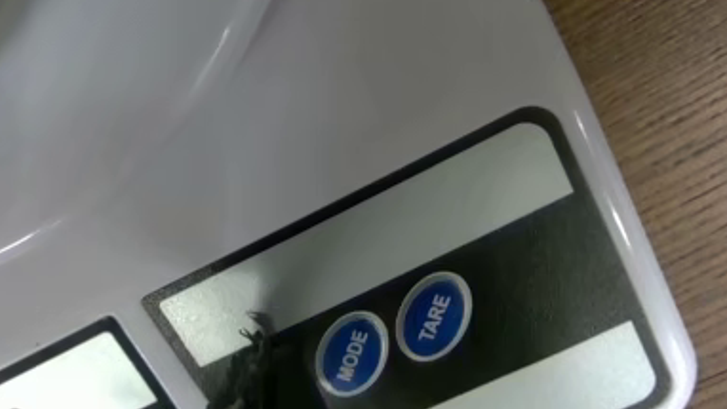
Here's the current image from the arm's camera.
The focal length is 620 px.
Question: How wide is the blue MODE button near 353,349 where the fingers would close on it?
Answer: 1.1 centimeters.

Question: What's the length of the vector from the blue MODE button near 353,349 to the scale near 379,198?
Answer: 2.5 centimeters.

